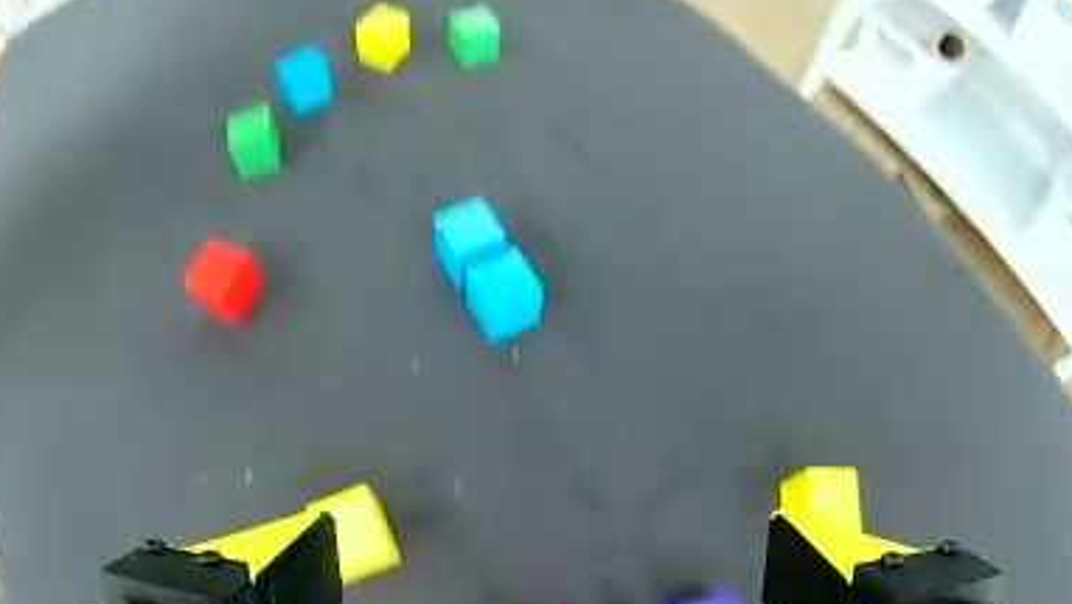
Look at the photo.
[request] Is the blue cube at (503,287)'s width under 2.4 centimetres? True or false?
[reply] False
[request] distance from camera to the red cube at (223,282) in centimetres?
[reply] 27.7 centimetres
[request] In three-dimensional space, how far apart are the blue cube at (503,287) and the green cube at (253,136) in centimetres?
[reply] 20.1 centimetres
